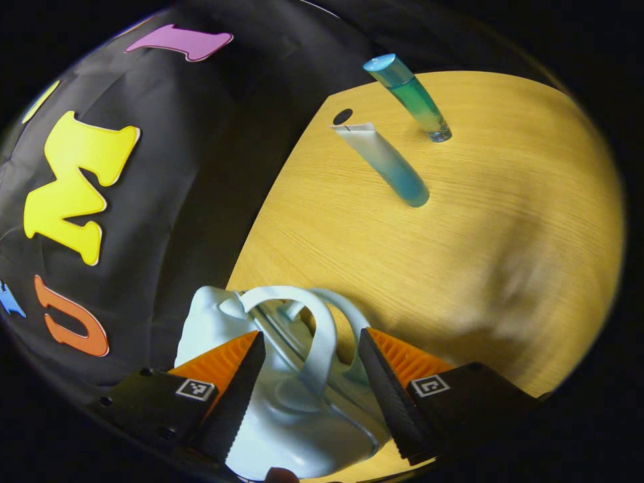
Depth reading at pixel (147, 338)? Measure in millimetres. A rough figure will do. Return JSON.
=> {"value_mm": 350}
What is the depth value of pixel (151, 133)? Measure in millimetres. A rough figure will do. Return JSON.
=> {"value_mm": 228}
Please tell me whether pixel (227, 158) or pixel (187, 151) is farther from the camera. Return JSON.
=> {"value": "pixel (227, 158)"}
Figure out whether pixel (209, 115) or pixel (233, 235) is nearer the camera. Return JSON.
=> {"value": "pixel (209, 115)"}
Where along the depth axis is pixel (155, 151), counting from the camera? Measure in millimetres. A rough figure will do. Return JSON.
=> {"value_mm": 249}
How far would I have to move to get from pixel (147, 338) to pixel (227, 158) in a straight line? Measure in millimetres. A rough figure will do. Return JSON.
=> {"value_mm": 539}
